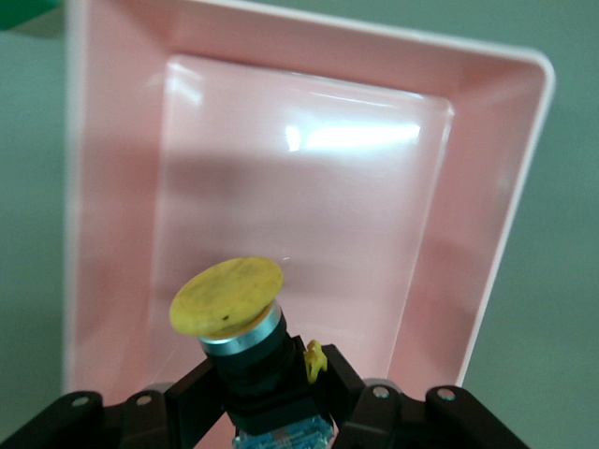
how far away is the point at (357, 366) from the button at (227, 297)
0.241m

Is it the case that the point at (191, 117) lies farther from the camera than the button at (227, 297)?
yes

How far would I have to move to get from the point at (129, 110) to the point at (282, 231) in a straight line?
0.140m

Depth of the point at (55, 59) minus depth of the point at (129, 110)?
0.035m

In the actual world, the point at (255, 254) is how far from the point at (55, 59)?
0.212m

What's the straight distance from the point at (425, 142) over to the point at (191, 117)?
0.181m

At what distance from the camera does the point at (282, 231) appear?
0.297m

